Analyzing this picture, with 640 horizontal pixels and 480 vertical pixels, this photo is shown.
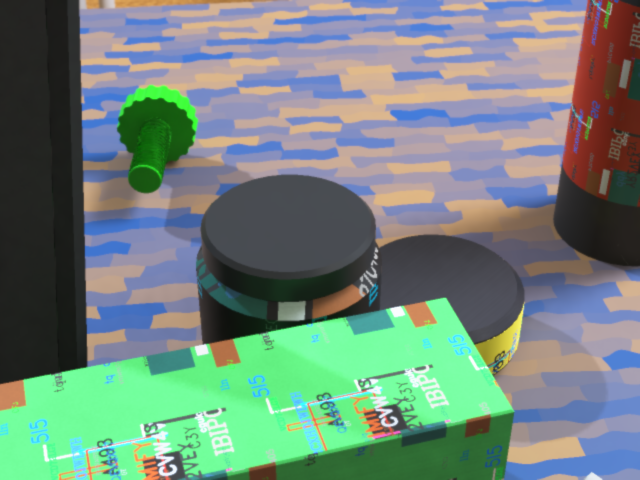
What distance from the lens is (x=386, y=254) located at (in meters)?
0.55

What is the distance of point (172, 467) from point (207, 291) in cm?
9.8

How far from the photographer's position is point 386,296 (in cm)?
52.5

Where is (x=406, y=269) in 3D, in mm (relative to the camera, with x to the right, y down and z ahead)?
(43, 15, 542)

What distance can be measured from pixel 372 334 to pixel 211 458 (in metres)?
0.08

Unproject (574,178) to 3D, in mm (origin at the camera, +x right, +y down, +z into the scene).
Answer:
(138, -33, 593)

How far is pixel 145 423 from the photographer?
14.49 inches

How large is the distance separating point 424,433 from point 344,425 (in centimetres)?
2.7

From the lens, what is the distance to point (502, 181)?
0.67 metres

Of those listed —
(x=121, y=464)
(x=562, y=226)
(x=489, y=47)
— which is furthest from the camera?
(x=489, y=47)

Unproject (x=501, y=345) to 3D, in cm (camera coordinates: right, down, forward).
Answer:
(8.6, 5.0, 51.7)

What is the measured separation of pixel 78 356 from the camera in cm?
46.2

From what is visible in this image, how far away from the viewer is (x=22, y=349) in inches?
18.50

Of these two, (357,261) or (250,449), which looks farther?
(357,261)

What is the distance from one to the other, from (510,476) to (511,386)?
2.23 inches

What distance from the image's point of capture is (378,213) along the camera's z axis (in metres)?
0.64

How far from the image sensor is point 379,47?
0.81 m

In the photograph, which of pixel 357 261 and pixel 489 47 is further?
pixel 489 47

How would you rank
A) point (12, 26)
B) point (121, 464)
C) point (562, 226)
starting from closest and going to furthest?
point (121, 464) < point (12, 26) < point (562, 226)

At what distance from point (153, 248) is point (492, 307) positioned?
20.1cm

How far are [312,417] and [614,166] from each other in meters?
0.27

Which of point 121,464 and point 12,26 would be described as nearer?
point 121,464

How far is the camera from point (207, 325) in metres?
0.45
